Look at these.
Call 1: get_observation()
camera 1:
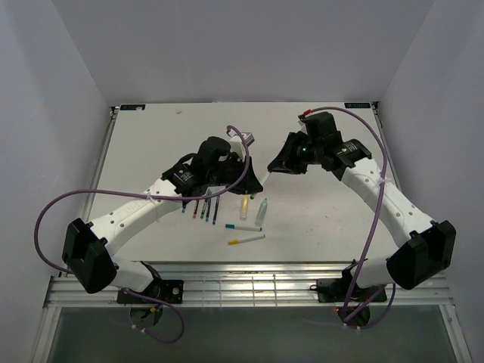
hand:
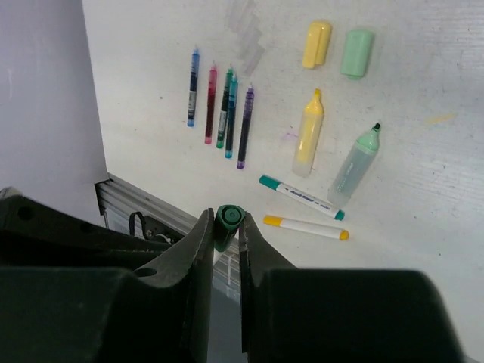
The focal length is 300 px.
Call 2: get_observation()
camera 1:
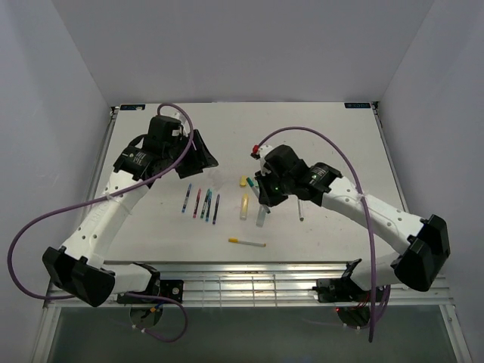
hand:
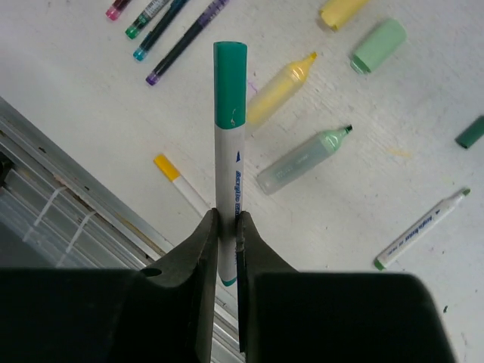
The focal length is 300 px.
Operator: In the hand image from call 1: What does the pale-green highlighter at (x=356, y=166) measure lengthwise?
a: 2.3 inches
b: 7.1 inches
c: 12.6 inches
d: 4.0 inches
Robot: d
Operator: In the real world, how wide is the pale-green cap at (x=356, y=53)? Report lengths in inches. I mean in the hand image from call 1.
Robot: 1.0 inches
